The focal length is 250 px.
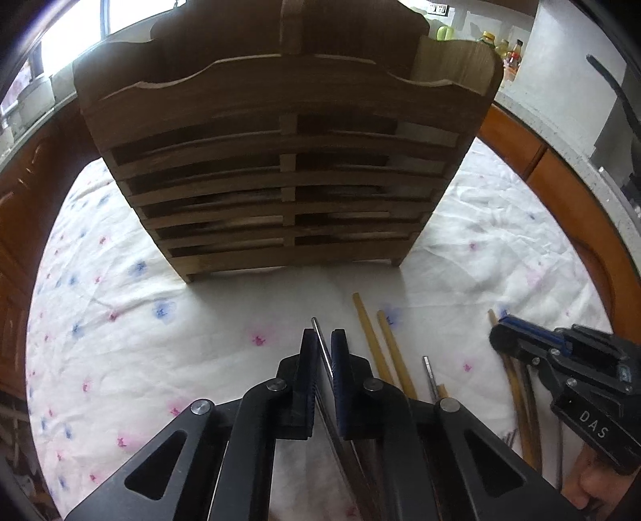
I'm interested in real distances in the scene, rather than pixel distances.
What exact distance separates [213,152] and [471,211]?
0.234 m

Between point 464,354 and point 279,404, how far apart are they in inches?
5.39

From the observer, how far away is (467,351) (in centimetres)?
15.0

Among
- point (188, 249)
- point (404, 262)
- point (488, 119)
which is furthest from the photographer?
point (488, 119)

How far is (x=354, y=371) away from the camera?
98mm

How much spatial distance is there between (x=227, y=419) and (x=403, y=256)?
147 mm

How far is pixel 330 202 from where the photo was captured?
0.117 meters

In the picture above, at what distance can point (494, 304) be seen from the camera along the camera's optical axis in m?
0.168

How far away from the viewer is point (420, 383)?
0.453 ft

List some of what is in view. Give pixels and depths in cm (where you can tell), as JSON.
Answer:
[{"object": "bamboo utensil rack", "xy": [281, 192], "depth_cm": 11.1}, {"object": "metal chopstick", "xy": [322, 341]}]

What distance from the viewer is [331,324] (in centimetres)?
15.6

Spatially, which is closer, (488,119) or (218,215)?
(218,215)

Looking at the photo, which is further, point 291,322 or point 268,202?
point 291,322

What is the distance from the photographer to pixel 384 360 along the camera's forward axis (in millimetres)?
145

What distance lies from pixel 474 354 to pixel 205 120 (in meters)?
0.205

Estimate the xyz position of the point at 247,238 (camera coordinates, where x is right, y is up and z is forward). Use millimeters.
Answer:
(-42, 20, 131)

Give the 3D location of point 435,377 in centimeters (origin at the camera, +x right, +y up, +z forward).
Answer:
(7.3, -6.8, 14.0)

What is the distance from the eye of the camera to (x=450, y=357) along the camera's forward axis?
14.7 centimetres
